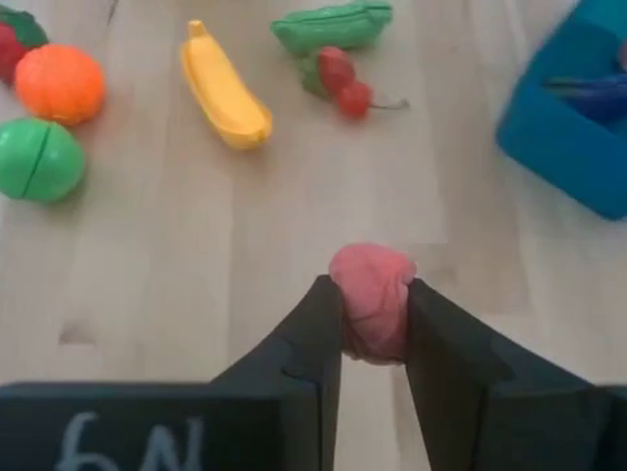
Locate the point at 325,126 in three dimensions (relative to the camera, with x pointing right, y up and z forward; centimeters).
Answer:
(0.9, 7.9, 30.8)

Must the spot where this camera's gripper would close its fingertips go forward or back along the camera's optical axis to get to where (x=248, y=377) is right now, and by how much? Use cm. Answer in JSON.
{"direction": "back", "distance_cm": 5.1}

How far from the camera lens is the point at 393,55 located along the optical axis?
0.335m

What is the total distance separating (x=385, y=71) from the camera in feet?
1.080

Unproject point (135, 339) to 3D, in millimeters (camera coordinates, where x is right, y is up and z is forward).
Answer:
(-102, -59, 244)

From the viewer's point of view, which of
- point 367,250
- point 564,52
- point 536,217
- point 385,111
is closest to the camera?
point 367,250

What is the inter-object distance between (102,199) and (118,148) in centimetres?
3.9

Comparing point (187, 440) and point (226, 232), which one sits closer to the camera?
point (187, 440)

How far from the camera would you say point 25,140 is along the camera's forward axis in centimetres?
23.7

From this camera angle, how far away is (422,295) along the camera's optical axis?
9.2cm

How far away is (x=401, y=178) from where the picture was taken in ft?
0.975

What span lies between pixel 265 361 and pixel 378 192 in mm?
239

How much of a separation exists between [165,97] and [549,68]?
297 mm

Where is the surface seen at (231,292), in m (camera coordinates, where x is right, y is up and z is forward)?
(-0.049, -0.034, 0.259)

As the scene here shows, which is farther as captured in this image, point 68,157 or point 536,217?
point 536,217

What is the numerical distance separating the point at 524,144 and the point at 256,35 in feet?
0.709

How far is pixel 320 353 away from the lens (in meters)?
0.066

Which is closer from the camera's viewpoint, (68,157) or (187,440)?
(187,440)

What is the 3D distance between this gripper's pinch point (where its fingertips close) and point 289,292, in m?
0.156

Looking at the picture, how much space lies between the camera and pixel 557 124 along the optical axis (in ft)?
0.825

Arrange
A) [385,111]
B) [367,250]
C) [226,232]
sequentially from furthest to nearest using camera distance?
[385,111] → [226,232] → [367,250]

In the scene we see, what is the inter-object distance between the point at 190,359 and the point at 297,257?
87mm

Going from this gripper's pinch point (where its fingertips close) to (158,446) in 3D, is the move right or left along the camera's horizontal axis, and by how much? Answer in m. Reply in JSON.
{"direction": "left", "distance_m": 0.026}

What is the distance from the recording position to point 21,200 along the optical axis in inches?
10.71

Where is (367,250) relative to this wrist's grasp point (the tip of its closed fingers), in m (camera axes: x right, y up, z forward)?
(0.001, 0.014, 0.001)

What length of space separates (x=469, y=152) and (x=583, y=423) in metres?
0.293

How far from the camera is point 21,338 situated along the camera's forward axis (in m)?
0.241
